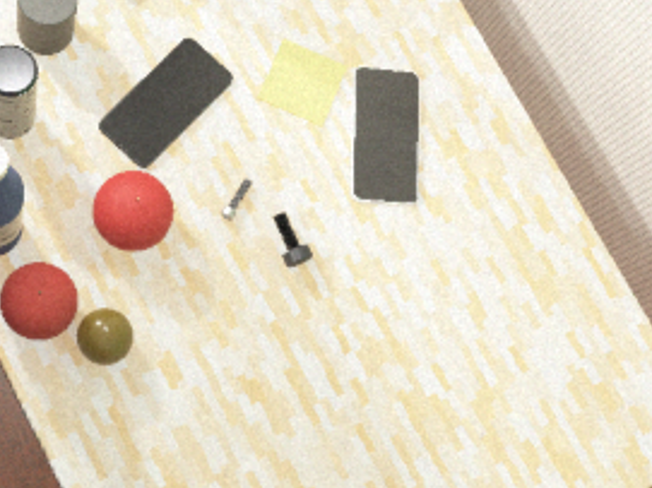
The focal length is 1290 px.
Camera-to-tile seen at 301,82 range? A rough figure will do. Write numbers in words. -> one hundred forty centimetres
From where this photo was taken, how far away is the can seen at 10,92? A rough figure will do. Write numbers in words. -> one hundred nineteen centimetres
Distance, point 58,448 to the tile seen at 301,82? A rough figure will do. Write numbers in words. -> forty-seven centimetres
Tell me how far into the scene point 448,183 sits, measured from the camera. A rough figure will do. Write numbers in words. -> one hundred forty-two centimetres
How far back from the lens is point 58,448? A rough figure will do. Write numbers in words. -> one hundred twenty-five centimetres
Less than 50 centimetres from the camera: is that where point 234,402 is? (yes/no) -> no
